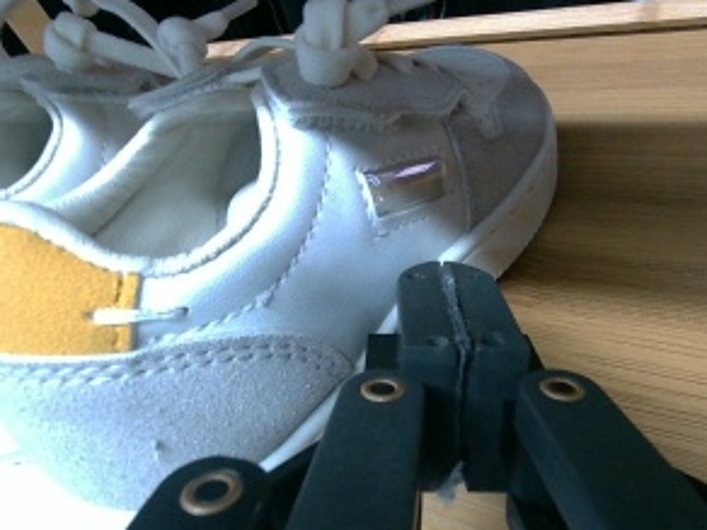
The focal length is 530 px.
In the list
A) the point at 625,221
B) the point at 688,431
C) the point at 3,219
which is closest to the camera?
the point at 688,431

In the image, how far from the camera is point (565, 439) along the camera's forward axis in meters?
0.059

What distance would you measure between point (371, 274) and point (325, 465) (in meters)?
0.049

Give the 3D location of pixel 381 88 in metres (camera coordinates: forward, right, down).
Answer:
(0.119, 0.007, -0.040)

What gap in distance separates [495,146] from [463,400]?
2.84 inches

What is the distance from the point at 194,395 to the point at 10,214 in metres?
0.057

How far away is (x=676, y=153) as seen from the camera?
0.147 metres

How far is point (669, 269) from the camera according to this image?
0.394 feet

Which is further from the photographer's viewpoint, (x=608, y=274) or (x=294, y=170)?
(x=608, y=274)

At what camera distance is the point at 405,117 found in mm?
111

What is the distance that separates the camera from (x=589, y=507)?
50mm

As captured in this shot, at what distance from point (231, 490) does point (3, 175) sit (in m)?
0.121

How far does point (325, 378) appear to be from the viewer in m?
0.098

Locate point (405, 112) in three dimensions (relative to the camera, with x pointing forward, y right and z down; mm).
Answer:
(111, 11, -32)

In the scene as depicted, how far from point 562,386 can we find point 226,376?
0.058 m

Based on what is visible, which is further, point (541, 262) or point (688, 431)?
point (541, 262)

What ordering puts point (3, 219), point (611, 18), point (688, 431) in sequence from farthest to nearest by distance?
point (611, 18) → point (3, 219) → point (688, 431)

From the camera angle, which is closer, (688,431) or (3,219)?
(688,431)

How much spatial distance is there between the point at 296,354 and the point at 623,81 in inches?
6.22

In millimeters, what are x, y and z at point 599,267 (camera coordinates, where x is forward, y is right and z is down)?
(127, 62, 1)

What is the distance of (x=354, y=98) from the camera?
0.112 metres

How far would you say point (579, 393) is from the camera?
0.218ft

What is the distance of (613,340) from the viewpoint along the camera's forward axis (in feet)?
0.366
